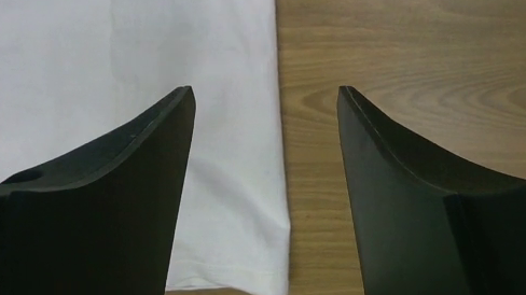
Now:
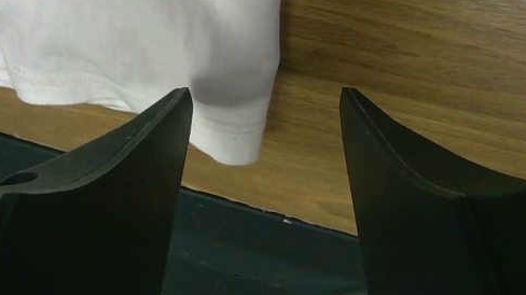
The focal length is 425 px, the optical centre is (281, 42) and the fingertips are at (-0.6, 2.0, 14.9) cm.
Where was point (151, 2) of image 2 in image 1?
[225, 206]
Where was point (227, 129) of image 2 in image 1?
[269, 273]
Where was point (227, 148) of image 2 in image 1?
[270, 286]
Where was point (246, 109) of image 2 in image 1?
[277, 257]
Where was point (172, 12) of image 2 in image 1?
[236, 209]
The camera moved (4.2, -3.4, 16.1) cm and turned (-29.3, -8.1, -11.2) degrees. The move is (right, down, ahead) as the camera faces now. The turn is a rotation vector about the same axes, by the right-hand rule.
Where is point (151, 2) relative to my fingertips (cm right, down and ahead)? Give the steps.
In image 1: (225, 206)
Lens distortion: small
Corrected for the turn = (225, 206) rotated by (29.3, 8.1, 11.2) degrees = (280, -26)
Disparity in x = 280 - 151 = 129 px
Pixels from centre = 280 - 281 = -1 px
Depth = (focal length · move right - pixels from centre · move ahead) / disparity = (425 · 4.2 - (-1) · 16.1) / 129 = (1785 - (-16.1)) / 129 = 1801.1 / 129 = 14.0 cm
Right of the camera = (x - centre x) · depth / focal length = (151 - 281) · 14.0 / 425 = -4.3 cm
Down from the camera = (y - centre y) · depth / focal length = (2 - 42) · 14.0 / 425 = -1.3 cm
From the fingertips = (right, down, depth) - fingertips = (-4.3, -1.3, 14.0) - (-0.6, 2.0, 14.9) = (-3.7, -3.3, -0.9) cm
Between the fingers? no
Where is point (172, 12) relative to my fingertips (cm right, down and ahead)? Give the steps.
In image 1: (236, 209)
Lens distortion: small
Corrected for the turn = (236, 209) rotated by (29.3, 8.1, 11.2) degrees = (289, -21)
Disparity in x = 289 - 172 = 117 px
Pixels from centre = 289 - 281 = 8 px
Depth = (focal length · move right - pixels from centre · move ahead) / disparity = (425 · 4.2 - 8 · 16.1) / 117 = (1785 - 128.8) / 117 = 1656.2 / 117 = 14.2 cm
Right of the camera = (x - centre x) · depth / focal length = (172 - 281) · 14.2 / 425 = -3.6 cm
Down from the camera = (y - centre y) · depth / focal length = (12 - 42) · 14.2 / 425 = -1.0 cm
From the fingertips = (right, down, depth) - fingertips = (-3.6, -1.0, 14.2) - (-0.6, 2.0, 14.9) = (-3.0, -3.0, -0.7) cm
Between the fingers? no
